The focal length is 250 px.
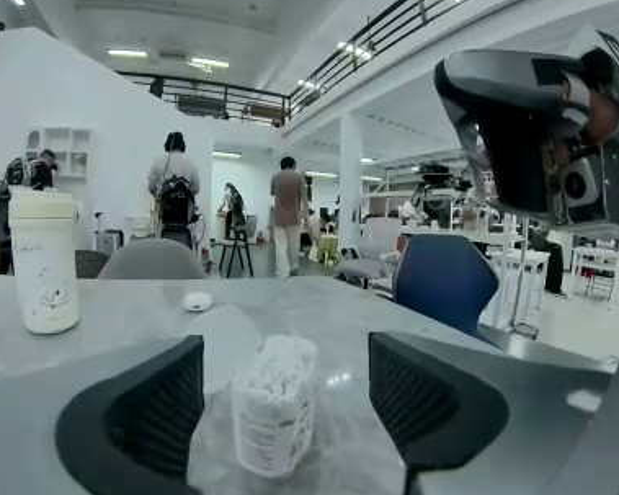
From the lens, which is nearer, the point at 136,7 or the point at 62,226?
the point at 62,226

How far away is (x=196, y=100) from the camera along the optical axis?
4.365 meters

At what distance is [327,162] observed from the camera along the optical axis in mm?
5993

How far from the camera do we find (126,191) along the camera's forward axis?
271.3cm

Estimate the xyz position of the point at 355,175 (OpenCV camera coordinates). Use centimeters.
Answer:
(65.5, -100.2, 335.9)

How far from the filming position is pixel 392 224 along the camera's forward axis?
2603 millimetres

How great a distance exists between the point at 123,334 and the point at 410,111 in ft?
14.778

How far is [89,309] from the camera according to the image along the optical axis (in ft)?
1.057

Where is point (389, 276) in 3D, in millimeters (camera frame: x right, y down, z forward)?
(737, 277, 2256)

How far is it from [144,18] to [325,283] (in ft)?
25.950

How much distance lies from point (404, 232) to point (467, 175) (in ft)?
2.952

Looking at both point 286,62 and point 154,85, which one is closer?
point 154,85

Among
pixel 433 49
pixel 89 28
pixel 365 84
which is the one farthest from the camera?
pixel 89 28

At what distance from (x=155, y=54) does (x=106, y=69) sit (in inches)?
187.03

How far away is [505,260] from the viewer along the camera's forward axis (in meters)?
1.844

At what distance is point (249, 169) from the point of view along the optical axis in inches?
226.03

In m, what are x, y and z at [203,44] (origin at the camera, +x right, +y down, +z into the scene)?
(-2.998, -5.808, 5.302)

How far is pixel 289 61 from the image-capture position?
539.1cm

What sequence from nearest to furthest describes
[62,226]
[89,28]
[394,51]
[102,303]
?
[62,226] < [102,303] < [394,51] < [89,28]

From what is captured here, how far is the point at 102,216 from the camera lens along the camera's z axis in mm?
2572

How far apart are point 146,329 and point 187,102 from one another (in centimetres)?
562.0

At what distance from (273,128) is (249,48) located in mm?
3245

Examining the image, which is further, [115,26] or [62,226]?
[115,26]
